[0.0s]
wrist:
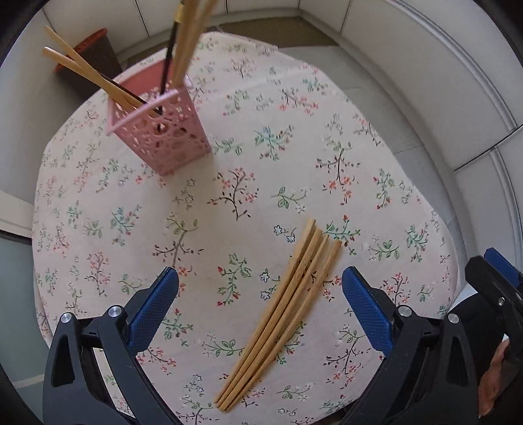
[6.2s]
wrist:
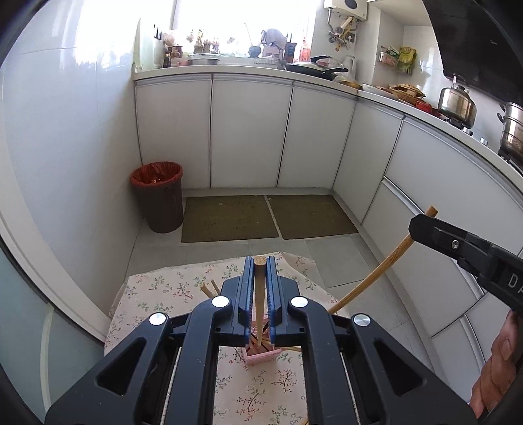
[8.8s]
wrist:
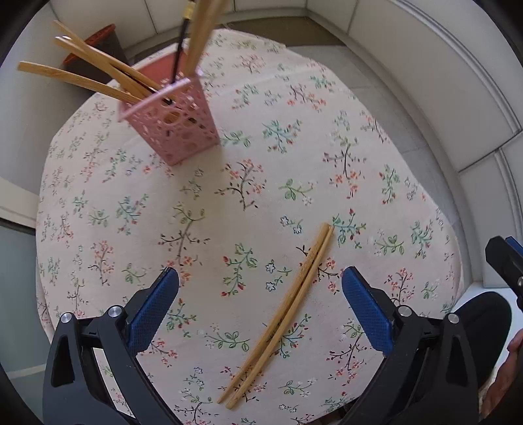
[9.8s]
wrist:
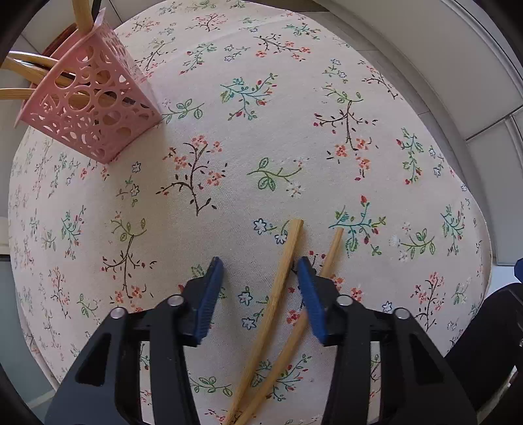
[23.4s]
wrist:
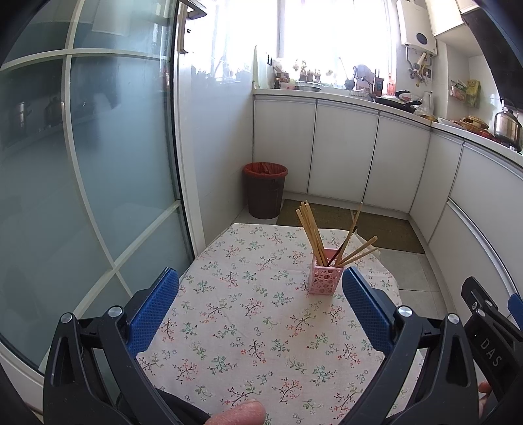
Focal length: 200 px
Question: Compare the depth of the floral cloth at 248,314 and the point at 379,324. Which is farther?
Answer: the floral cloth at 248,314

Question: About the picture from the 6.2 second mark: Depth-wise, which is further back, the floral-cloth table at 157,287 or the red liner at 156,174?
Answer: the red liner

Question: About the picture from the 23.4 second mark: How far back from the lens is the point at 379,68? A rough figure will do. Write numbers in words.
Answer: forty-eight inches

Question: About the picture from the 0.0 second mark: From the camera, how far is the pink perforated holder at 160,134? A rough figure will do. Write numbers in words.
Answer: six inches

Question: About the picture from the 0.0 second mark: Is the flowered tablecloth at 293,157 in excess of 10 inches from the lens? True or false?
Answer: false

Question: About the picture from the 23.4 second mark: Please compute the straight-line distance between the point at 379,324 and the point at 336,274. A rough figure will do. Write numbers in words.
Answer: sixteen inches

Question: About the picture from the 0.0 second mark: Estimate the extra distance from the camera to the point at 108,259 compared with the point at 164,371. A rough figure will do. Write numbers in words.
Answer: one inch

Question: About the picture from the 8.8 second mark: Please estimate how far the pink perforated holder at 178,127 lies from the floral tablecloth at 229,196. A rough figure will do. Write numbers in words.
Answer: three inches

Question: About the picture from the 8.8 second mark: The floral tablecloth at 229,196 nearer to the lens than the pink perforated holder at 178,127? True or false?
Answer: false

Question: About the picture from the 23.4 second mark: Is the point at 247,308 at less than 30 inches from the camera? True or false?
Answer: true

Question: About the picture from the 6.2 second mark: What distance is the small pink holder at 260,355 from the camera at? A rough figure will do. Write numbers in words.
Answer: eleven inches

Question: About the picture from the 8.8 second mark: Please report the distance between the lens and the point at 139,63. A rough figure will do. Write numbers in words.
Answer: ten inches

